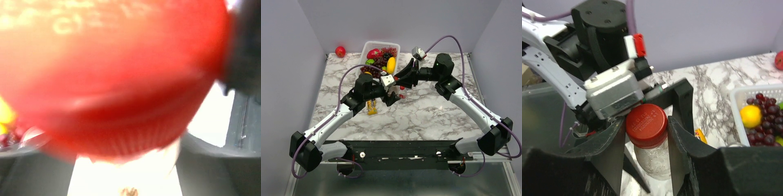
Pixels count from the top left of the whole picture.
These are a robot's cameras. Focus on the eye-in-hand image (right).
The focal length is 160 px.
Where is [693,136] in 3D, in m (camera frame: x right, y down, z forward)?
(0.023, 0.022, 0.093)

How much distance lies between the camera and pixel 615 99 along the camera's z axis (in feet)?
0.413

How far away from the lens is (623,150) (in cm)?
12.2

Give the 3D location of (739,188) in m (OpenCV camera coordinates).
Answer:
(0.016, 0.017, 0.030)

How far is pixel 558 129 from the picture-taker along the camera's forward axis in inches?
25.04

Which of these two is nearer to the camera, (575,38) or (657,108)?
(657,108)

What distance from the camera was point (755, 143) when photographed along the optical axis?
0.416 meters

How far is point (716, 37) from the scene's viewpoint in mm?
692

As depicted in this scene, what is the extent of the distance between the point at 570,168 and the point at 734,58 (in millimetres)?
867

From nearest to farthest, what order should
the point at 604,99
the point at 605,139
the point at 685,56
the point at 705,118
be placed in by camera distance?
the point at 605,139
the point at 604,99
the point at 705,118
the point at 685,56

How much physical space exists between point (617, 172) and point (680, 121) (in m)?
0.134

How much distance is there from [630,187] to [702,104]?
0.370m

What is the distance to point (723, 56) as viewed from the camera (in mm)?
764

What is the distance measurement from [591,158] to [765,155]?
5.8 centimetres

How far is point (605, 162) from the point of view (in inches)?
3.18

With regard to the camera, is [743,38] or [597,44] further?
[743,38]

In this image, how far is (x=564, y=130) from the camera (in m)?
0.628
